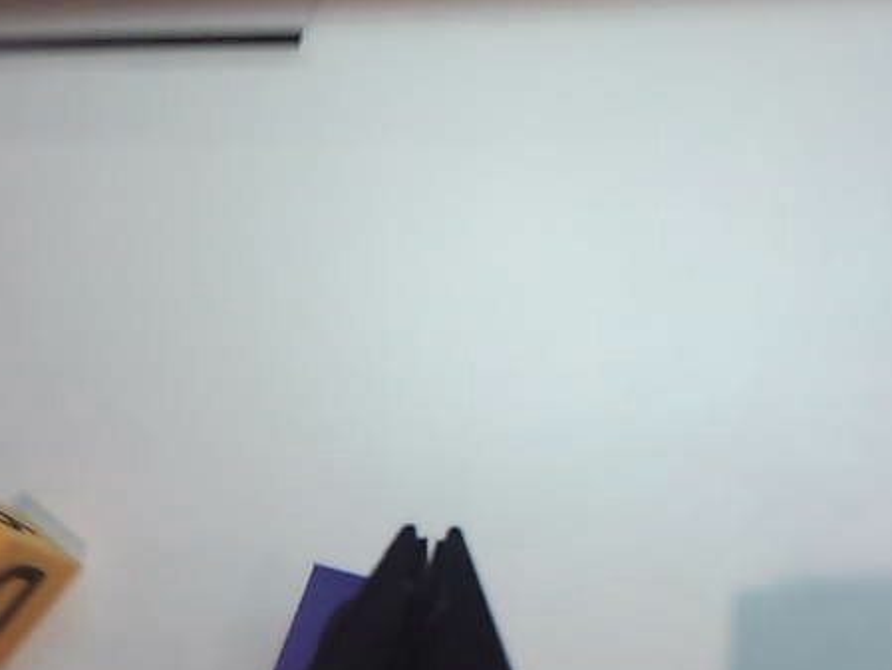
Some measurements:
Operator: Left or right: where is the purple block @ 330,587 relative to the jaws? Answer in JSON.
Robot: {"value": "left"}
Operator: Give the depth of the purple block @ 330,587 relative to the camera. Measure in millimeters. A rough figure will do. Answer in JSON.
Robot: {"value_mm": 332}
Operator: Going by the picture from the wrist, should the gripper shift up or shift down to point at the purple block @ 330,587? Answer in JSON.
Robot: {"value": "down"}
